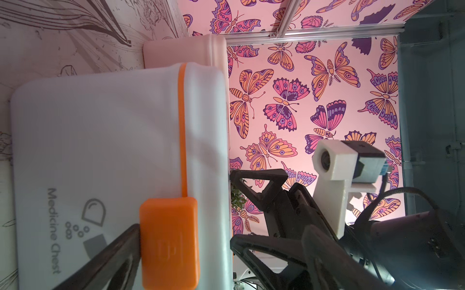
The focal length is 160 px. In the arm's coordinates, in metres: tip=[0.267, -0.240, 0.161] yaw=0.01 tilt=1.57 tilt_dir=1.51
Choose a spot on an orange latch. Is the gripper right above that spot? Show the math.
Orange latch: pixel (168, 241)
Where the gripper would land: (98, 240)
Offset right in the picture ~ -0.013 m (measured parallel to the ground, though from here the point appears right of the landing spot)
Offset up in the picture ~ -0.010 m
Picture right, in the arm's axes = (cos(yaw), sin(yaw)) = (cos(0.01), sin(0.01)) = (1.000, 0.010)
Picture up, in the arm's axes = (-sin(yaw), cos(yaw)) = (-0.010, 1.000)
Move = offset right * picture right + offset up * picture up = -0.013 * (1.000, 0.010) + (-0.010) * (-0.010, 1.000) = (-0.013, -0.010) m
New position = tip + move = (0.267, -0.240) + (-0.013, -0.010) = (0.254, -0.250) m
Distance to move = sqrt((-0.013)**2 + (-0.010)**2) = 0.016 m
Lined up (within 0.02 m)? 0.016 < 0.02, so yes
